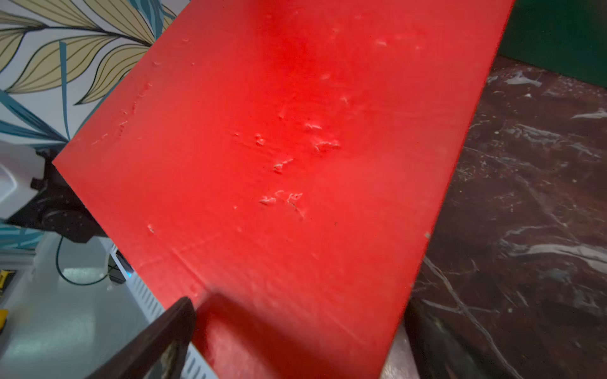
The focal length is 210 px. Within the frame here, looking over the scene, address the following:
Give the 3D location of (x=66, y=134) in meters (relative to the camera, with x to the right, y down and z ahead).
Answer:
(-0.542, -0.113, 0.496)

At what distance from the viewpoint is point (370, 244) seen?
0.09 metres

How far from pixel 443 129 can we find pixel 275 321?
0.10 m

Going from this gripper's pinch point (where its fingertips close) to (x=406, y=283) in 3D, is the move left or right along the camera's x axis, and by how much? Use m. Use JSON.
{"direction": "right", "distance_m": 0.039}

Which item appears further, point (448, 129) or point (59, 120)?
point (59, 120)

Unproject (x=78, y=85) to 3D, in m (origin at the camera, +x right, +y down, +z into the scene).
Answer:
(-0.496, -0.214, 0.480)

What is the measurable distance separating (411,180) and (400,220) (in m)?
0.02

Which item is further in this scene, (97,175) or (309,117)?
(97,175)

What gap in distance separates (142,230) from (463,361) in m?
0.16

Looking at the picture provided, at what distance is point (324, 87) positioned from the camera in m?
0.12

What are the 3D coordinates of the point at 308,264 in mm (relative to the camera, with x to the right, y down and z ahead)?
(4, 31, 92)

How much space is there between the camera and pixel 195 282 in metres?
0.10

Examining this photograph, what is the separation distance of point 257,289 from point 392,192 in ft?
0.23

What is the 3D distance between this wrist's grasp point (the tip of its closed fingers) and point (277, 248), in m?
0.03

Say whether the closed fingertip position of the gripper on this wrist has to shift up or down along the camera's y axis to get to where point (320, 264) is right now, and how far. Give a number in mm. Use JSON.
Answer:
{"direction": "up", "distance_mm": 20}

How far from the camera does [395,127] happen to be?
0.333ft

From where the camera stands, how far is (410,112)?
0.334ft

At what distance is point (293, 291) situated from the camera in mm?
90

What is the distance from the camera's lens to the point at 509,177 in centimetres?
18.7

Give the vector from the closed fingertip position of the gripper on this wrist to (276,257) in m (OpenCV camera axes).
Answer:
(-0.010, -0.021, 0.002)

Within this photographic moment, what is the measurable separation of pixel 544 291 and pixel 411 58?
19.1cm

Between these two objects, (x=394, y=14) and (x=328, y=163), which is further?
(x=394, y=14)

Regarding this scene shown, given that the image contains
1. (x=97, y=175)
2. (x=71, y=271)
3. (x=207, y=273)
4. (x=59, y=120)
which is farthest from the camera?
(x=59, y=120)

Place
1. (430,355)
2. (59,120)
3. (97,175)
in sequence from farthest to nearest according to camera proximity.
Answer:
(59,120)
(97,175)
(430,355)

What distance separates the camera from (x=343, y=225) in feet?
0.30

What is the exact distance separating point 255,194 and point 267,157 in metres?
0.02

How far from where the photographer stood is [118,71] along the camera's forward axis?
0.52 metres
